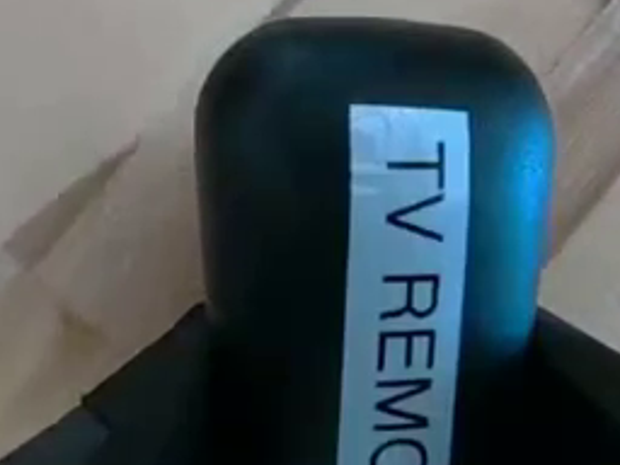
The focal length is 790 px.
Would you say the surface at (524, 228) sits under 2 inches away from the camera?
No
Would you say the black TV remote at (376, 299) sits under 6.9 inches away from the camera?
Yes
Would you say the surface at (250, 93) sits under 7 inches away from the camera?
Yes
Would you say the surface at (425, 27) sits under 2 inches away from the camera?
No
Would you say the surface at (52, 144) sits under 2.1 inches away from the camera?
No
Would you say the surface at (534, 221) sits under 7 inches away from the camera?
Yes
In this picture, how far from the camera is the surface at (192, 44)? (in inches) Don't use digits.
Four inches
